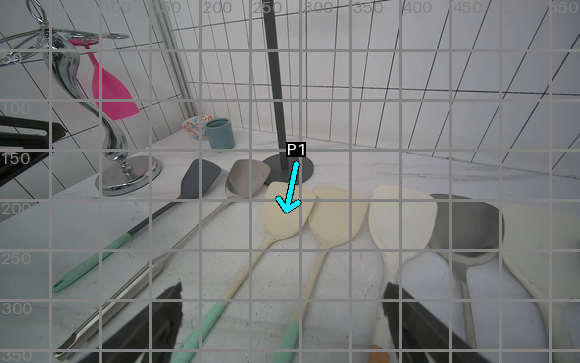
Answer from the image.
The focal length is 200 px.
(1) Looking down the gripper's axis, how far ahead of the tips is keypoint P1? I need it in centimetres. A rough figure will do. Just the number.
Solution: 23
